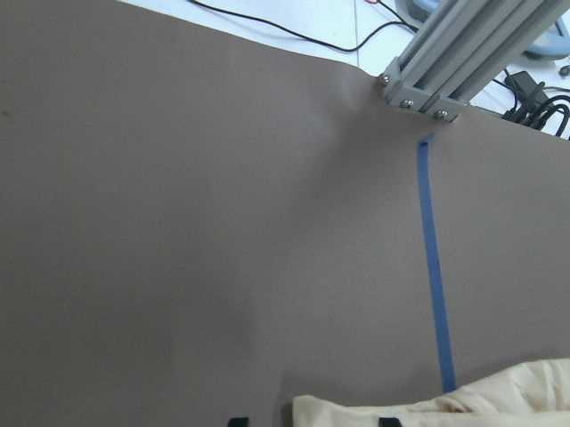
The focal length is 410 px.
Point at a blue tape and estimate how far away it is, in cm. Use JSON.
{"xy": [436, 284], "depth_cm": 28.1}
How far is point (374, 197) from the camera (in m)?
0.294
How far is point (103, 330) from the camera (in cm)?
20.3
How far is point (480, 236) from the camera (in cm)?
31.2
